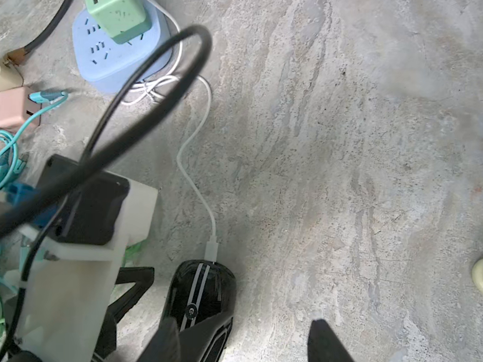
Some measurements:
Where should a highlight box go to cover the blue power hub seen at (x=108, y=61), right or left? Left
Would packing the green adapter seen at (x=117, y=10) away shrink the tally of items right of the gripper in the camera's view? No
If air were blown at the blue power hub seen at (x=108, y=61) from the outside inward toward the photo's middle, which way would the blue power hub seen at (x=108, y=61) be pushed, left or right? Right
